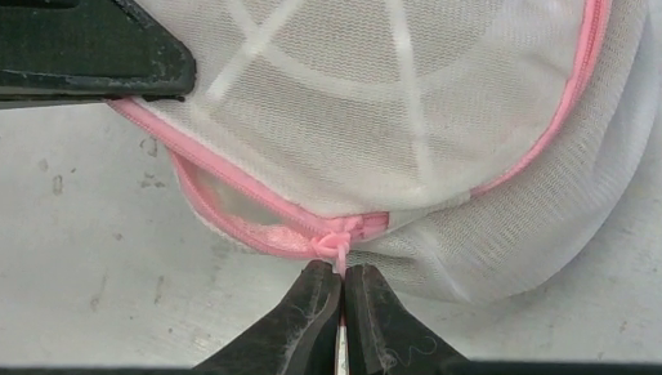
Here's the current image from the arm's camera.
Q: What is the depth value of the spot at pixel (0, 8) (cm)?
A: 14.3 cm
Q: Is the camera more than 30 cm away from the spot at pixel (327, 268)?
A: No
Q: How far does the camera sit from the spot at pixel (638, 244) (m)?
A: 0.232 m
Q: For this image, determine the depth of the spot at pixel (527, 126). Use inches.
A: 5.7 in
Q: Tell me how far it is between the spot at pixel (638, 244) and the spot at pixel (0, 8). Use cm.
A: 24.1 cm
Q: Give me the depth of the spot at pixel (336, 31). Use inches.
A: 5.7 in
